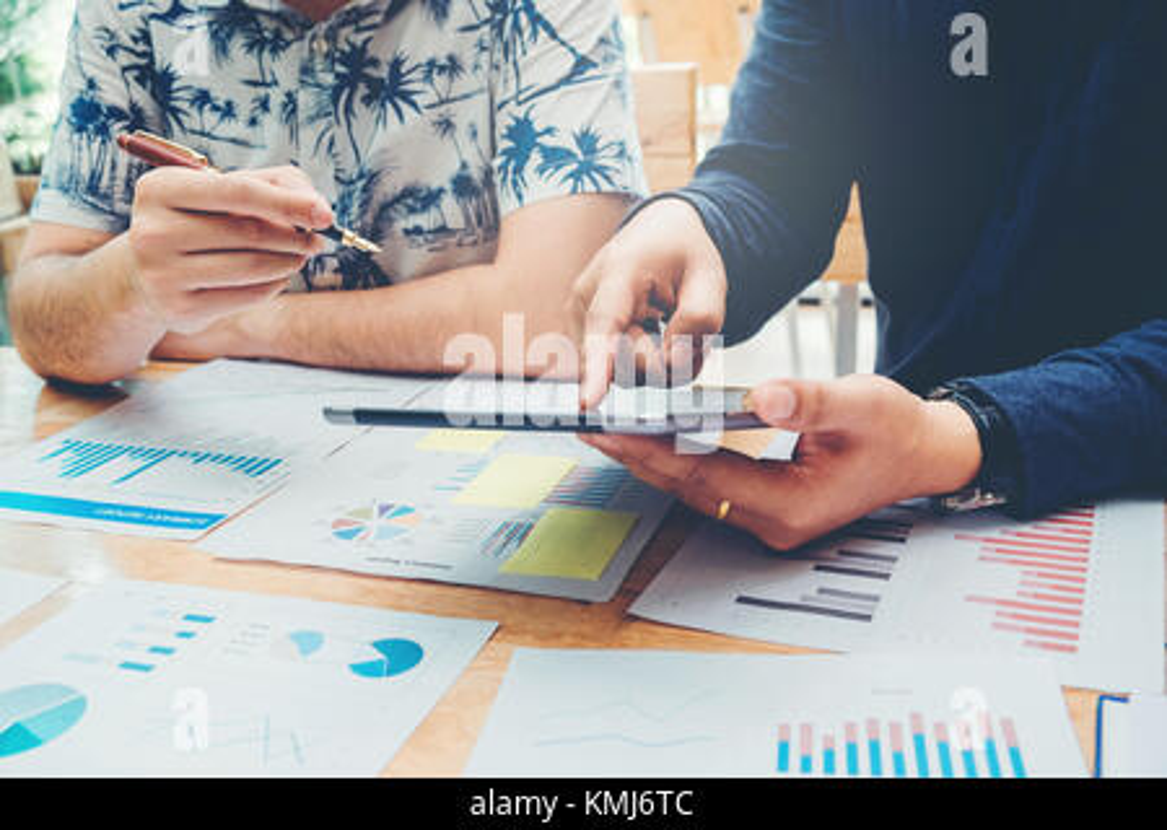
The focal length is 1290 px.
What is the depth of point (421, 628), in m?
0.65
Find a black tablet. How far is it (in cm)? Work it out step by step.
Location: (564, 416)
Edge pixels: (325, 411), (755, 416)
Size in the image = sqrt((755 - 325)^2 + (416 - 411)^2) = 430 px
True size: about 22.1 cm
Depth = focal length * true size / size in the image = 1290 * 22.1 / 430 = 66.3 cm
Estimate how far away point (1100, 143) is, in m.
0.87
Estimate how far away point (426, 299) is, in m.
1.05
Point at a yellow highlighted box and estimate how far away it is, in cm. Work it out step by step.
Location: (571, 543)
Edge pixels: (501, 569), (639, 517)
Size in the image = sqrt((639 - 501)^2 + (569 - 517)^2) = 147 px
True size: about 8.1 cm
Depth = focal length * true size / size in the image = 1290 * 8.1 / 147 = 71.1 cm
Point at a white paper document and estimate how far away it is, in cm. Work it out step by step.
Location: (774, 717)
Edge pixels: (494, 717), (1069, 722)
Size in the image = sqrt((1069 - 494)^2 + (722 - 717)^2) = 575 px
True size: about 25.9 cm
Depth = focal length * true size / size in the image = 1290 * 25.9 / 575 = 58.1 cm
